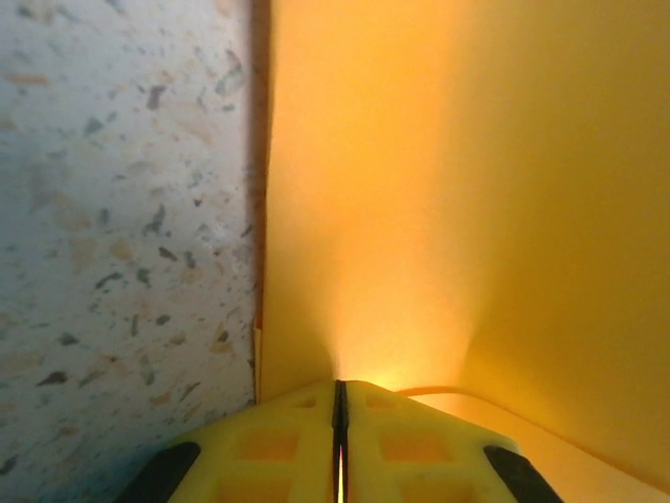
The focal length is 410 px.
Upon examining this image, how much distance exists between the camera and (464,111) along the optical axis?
7.7 cm

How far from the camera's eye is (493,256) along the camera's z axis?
3.69 inches

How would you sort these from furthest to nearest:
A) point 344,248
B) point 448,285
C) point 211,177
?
point 448,285 > point 344,248 > point 211,177

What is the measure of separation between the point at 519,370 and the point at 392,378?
0.031 m

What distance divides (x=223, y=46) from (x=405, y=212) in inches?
1.76

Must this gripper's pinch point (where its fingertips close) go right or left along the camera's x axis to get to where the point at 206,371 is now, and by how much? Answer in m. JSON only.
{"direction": "left", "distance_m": 0.022}

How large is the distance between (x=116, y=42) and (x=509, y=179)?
75mm

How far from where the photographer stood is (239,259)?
61 mm

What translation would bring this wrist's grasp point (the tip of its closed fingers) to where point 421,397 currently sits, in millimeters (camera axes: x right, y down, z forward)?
(21, 4, 14)

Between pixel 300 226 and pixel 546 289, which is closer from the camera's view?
pixel 300 226

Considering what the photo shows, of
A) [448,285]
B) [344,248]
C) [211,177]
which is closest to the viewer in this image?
[211,177]

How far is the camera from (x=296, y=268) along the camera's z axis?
0.069m

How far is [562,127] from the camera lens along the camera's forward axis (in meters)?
0.080

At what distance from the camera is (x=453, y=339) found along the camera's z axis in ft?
0.332

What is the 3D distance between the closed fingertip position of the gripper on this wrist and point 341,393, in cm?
1.4

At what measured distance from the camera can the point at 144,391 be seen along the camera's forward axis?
57 millimetres

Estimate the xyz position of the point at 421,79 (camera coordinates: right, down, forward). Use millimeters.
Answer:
(15, -29, 69)

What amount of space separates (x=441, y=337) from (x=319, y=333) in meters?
0.036

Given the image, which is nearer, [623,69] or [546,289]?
[623,69]

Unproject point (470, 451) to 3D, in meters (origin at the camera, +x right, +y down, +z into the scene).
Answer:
(0.020, 0.030, 0.060)

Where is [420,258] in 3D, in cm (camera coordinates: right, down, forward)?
(1.8, 0.2, 8.7)

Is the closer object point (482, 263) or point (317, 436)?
point (317, 436)

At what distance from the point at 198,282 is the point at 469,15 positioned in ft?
0.201

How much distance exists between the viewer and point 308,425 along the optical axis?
0.068 meters

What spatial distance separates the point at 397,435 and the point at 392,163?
46mm

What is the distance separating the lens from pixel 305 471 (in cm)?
5.6
